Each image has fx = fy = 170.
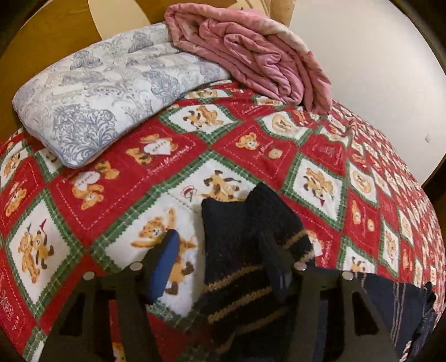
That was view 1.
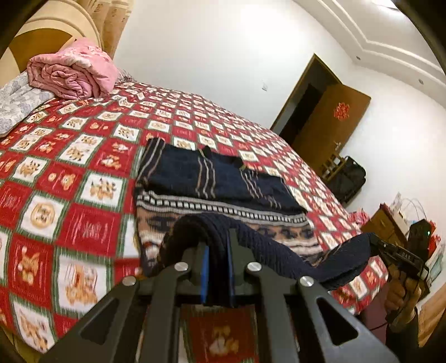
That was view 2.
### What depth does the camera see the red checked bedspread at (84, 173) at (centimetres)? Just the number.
25.7

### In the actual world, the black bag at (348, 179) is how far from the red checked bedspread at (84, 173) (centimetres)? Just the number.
267.3

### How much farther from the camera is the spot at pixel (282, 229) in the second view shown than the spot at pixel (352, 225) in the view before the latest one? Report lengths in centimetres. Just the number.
24.0

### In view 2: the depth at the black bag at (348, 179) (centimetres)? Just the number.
189.2

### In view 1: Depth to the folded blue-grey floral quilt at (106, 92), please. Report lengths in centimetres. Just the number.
14.0

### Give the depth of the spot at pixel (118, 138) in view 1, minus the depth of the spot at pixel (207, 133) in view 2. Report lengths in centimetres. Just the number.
-53.3

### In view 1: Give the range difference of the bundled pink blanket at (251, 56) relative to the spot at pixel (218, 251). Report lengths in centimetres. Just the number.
18.0

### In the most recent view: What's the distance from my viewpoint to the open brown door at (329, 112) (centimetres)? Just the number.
230.3

